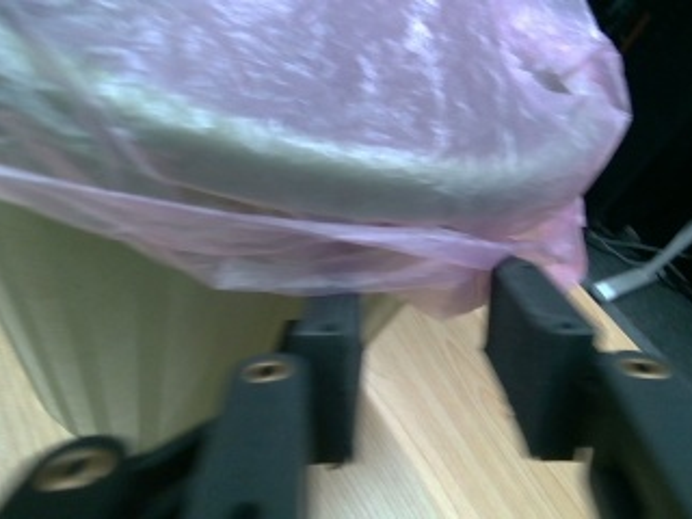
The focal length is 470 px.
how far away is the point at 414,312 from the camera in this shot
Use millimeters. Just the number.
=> 331
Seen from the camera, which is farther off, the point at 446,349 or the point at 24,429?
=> point at 446,349
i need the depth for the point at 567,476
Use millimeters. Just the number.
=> 281
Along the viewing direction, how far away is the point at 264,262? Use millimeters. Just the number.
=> 89
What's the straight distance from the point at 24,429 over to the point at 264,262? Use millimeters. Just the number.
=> 189
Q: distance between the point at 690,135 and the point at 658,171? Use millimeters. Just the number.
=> 146
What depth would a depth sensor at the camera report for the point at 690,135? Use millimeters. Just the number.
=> 1338
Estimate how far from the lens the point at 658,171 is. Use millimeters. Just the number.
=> 1448
